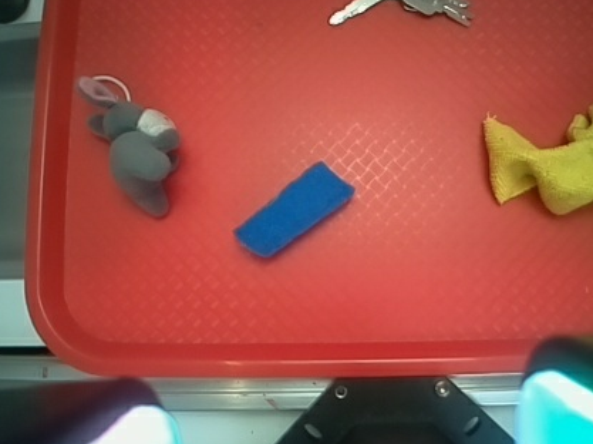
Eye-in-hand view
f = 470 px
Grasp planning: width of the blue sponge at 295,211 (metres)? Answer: about 0.030 m
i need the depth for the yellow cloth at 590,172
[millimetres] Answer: about 285 mm
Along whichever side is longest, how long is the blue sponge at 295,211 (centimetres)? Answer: about 7.1 cm
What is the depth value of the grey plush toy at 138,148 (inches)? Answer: about 10.5 in
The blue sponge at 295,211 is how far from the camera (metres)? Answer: about 0.291 m
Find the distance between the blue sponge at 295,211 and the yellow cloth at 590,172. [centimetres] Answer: about 18.4 cm
